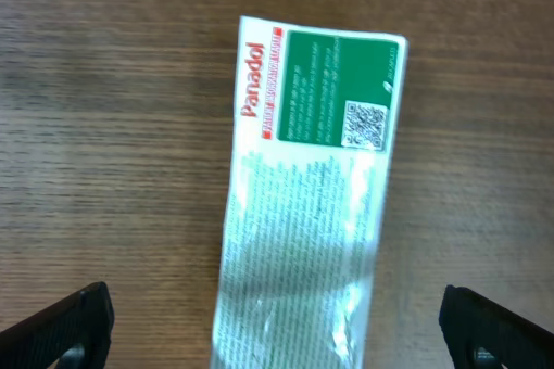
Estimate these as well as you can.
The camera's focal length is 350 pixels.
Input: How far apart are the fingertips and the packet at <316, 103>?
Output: It's 5.9 cm.
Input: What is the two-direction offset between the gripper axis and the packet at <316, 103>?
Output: Shift 0.9 cm to the right and 4.5 cm up.
